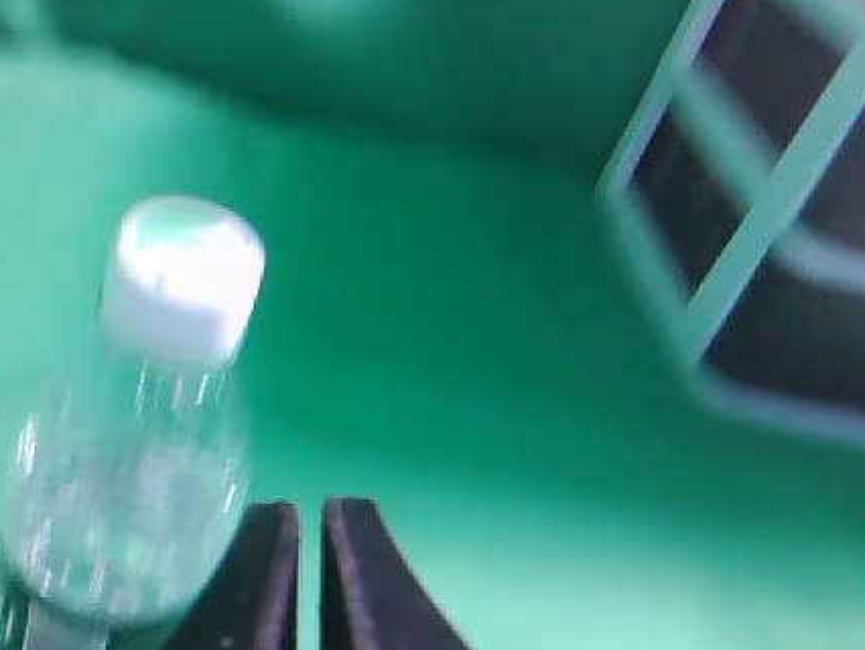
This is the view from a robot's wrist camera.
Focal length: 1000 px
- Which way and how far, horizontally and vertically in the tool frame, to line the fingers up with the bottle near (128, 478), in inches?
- left: 1.7 inches, down: 1.9 inches
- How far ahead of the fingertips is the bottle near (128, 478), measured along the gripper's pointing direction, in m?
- 0.104 metres
